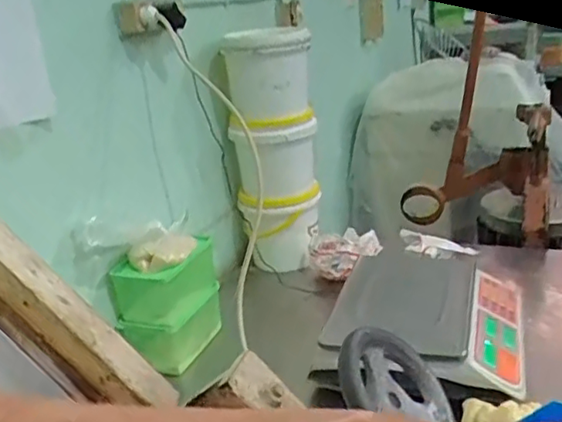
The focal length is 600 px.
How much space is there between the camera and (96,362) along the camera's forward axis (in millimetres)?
569

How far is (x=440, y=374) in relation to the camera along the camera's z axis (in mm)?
916

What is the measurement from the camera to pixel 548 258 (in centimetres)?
136.5

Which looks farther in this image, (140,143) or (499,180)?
(499,180)

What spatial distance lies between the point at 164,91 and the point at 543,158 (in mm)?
1003

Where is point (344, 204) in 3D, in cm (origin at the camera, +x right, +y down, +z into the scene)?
(23.3, -2.4, 221.5)

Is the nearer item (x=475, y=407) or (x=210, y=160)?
(x=475, y=407)

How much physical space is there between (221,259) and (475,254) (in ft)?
1.90

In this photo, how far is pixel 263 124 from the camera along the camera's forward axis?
1.35 metres

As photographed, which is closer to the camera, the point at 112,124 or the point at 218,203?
the point at 112,124

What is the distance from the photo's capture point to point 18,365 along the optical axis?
591mm

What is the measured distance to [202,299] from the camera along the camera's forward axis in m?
1.16

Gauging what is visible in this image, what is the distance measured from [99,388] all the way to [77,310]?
0.08 meters

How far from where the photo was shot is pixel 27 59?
2.935 feet

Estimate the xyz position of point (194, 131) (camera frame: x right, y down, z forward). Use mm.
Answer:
(-183, -166, 1270)

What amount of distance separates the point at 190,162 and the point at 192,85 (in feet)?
0.58

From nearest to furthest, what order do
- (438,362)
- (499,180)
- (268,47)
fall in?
(438,362)
(268,47)
(499,180)

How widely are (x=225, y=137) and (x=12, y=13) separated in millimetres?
551

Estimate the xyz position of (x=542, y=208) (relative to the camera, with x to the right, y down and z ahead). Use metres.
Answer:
(0.687, -0.007, 1.587)

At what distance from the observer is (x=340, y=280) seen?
1.31 meters

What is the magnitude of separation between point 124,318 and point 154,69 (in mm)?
487

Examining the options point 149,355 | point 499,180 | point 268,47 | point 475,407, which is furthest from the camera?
point 499,180

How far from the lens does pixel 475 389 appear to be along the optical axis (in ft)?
2.98
